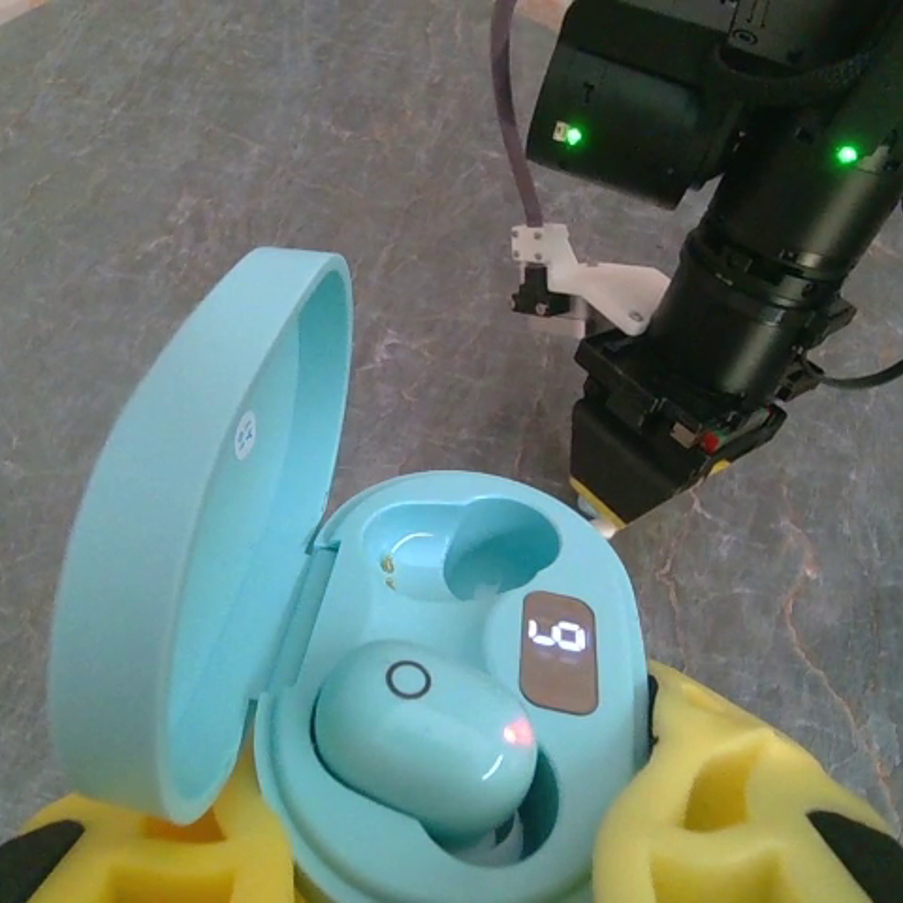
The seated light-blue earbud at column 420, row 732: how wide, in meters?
About 0.015m
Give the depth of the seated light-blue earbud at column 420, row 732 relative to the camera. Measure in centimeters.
About 6.6cm
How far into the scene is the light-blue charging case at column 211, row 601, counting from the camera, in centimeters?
About 7.7cm
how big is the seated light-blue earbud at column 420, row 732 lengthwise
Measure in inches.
About 0.8in
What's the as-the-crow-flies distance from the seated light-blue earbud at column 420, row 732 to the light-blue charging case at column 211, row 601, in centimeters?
About 2.6cm
